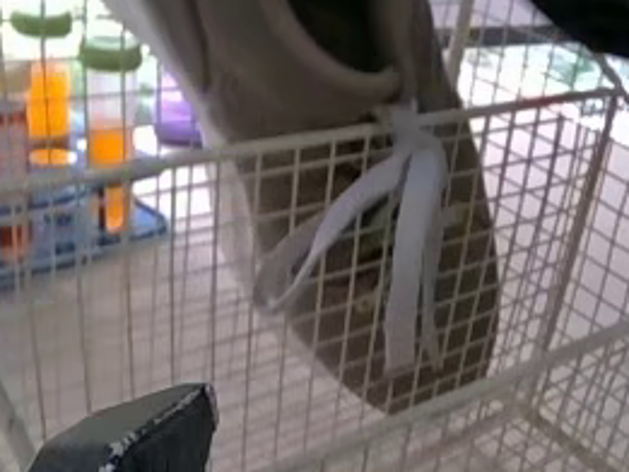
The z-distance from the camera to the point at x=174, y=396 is 9.5 centimetres.
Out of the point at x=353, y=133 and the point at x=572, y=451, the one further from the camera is the point at x=572, y=451.
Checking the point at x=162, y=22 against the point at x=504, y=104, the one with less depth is the point at x=162, y=22.
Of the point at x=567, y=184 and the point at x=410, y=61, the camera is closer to the point at x=410, y=61.
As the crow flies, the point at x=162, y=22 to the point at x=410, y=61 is 6.9 centimetres.
